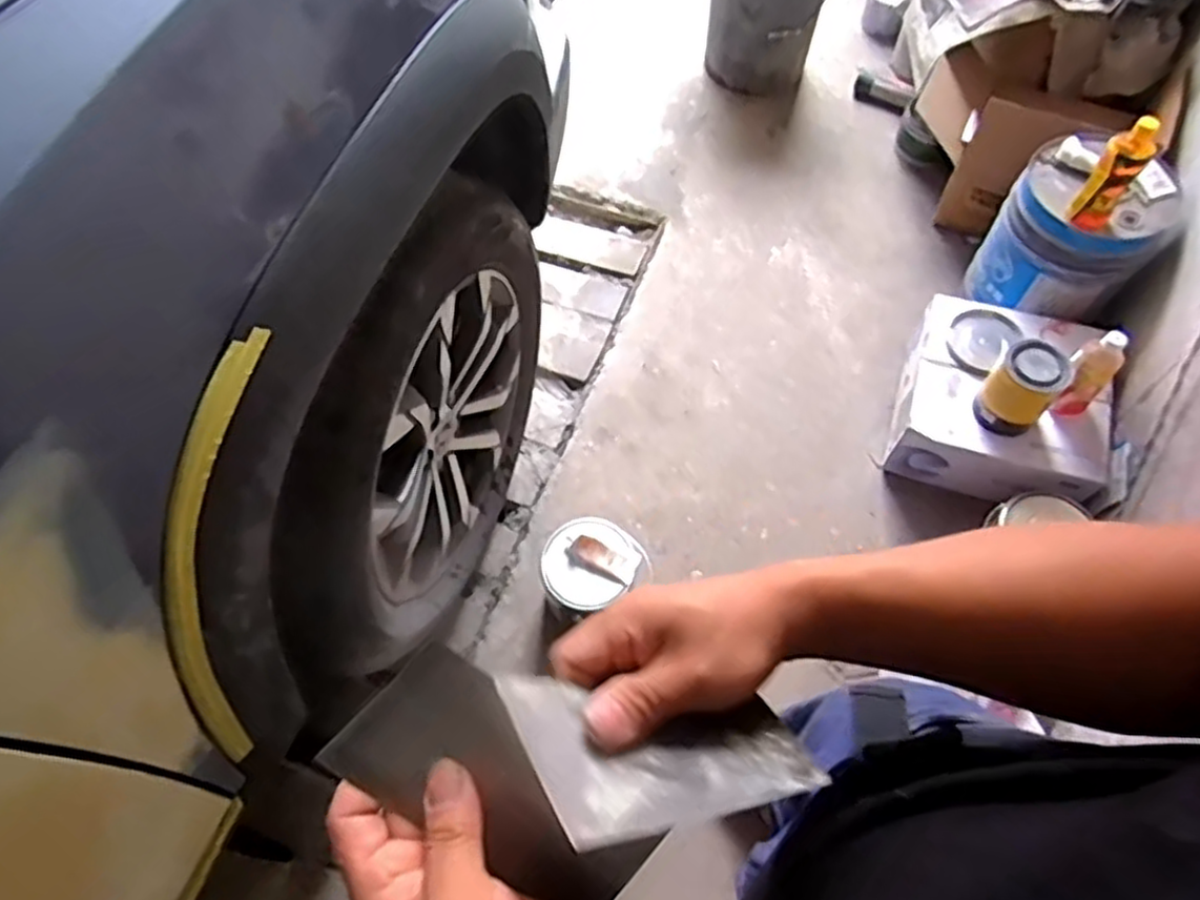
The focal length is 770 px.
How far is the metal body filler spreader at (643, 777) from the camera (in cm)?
33.4
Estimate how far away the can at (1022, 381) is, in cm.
129.2
